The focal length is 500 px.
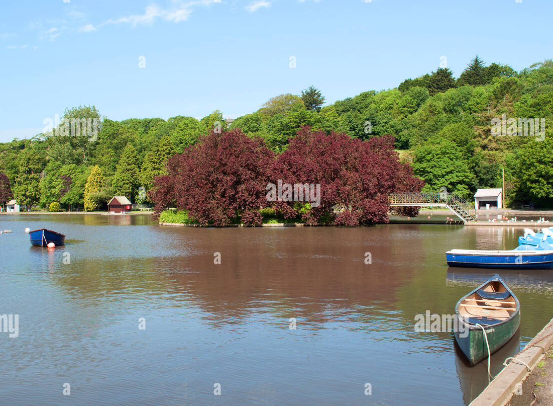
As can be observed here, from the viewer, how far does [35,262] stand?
109ft

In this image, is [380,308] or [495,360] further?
[380,308]

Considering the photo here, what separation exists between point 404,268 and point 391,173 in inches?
1556

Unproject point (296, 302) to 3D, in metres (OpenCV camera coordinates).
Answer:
(0.78, 3.94, 19.55)

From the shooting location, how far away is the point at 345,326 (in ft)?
52.1

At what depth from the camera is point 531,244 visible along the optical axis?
30.3 metres

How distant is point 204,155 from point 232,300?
4487 centimetres

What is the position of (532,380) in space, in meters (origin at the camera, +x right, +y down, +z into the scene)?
(4.84, 3.35, 9.15)

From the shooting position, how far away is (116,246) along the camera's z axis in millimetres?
41546

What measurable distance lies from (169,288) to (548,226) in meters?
42.0

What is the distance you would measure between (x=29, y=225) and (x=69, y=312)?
208 ft

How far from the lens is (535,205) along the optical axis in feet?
257

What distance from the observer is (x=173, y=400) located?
34.1 ft

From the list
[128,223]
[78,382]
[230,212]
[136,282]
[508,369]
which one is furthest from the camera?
[128,223]

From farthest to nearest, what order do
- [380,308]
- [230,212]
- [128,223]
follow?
[128,223], [230,212], [380,308]

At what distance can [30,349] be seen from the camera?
14195mm

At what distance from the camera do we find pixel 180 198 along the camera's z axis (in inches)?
2589

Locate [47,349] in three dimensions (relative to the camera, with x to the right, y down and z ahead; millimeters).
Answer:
(-6497, 4151, 14219)

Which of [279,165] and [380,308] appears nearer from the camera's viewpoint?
[380,308]

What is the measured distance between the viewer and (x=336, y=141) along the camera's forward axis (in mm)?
63307

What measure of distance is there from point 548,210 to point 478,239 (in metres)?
40.2

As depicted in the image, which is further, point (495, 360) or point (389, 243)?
point (389, 243)

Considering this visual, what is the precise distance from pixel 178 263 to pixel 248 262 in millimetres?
4396
